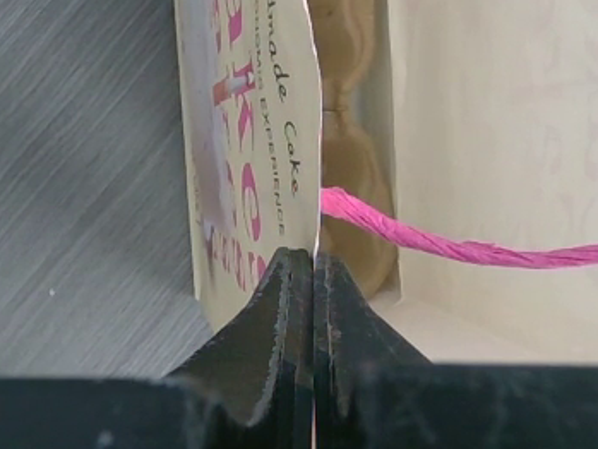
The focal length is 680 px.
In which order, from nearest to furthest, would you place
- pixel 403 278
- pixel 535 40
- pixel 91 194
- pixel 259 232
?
pixel 259 232, pixel 535 40, pixel 91 194, pixel 403 278

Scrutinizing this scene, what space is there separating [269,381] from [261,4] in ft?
0.334

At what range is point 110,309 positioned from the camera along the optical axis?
39.1 cm

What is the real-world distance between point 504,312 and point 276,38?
0.699 feet

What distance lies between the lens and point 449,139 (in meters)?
0.352

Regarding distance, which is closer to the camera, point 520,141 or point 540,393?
point 540,393

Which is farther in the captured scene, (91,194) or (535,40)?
(91,194)

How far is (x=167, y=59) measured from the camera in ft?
1.254

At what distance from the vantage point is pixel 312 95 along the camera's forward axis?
0.133 meters

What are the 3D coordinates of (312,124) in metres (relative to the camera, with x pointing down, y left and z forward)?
(-0.020, -0.003, 0.135)

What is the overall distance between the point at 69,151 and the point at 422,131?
0.198 m

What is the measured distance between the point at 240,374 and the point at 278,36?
0.086 meters

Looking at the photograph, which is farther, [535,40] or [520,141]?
[520,141]

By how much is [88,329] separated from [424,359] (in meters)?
0.335

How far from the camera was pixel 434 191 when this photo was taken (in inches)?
14.61

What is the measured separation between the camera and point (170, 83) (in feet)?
1.260

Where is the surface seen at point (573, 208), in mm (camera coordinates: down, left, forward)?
(-7, -110, 265)

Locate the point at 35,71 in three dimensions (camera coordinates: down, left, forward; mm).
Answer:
(-84, 144, 368)

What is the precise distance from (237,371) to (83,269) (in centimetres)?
32.3

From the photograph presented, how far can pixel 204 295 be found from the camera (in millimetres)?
361

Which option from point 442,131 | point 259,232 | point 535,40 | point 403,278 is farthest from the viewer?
point 403,278

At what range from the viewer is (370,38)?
389 mm

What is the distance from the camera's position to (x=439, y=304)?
37.9cm
